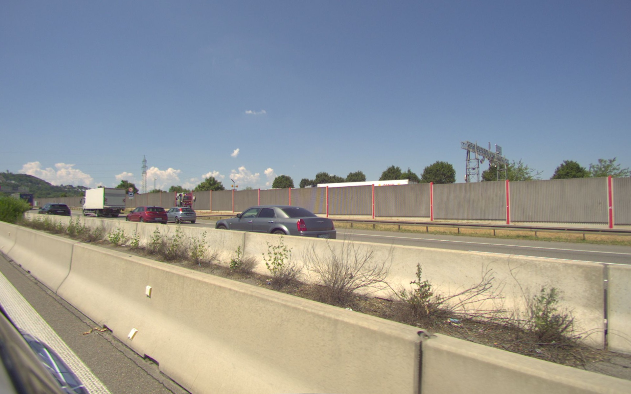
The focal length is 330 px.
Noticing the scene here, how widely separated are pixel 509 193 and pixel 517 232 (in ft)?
15.6

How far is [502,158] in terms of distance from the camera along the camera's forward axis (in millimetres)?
35661

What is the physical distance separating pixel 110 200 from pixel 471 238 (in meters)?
40.2

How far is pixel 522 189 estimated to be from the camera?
81.7 ft

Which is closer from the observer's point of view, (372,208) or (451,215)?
(451,215)

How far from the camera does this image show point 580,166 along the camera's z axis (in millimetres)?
60984

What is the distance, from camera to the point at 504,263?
886 centimetres

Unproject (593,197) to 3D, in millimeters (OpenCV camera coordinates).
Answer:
(19161, 130, 22212)

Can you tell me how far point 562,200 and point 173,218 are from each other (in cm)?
2799

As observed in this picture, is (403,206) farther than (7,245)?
Yes

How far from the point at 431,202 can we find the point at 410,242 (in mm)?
15765

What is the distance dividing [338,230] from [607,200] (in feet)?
75.3

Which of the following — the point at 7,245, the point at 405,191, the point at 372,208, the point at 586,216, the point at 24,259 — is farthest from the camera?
the point at 372,208

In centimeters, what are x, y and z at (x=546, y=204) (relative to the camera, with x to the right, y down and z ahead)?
(1721, 59, 2395)

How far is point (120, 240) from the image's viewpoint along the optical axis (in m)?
11.5

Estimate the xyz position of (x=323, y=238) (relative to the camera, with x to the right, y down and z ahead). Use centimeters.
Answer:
(34, 113, 883)

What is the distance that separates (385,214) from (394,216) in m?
1.05

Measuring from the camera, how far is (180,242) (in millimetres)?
8937

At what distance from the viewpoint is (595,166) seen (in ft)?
150

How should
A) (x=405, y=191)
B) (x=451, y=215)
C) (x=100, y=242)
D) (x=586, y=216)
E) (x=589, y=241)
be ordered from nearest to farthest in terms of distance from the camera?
(x=100, y=242), (x=589, y=241), (x=586, y=216), (x=451, y=215), (x=405, y=191)

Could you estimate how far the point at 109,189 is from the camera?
40268 mm

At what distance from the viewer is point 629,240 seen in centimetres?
1769

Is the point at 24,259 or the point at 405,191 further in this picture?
the point at 405,191
